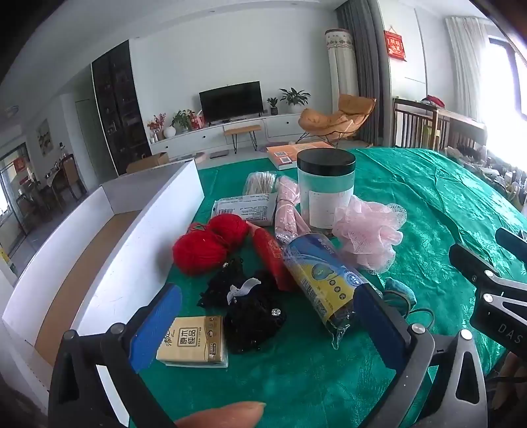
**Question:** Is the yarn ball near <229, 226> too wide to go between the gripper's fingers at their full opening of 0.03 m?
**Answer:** yes

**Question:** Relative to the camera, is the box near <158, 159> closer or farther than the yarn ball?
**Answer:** farther

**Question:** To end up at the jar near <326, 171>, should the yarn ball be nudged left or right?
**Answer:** right

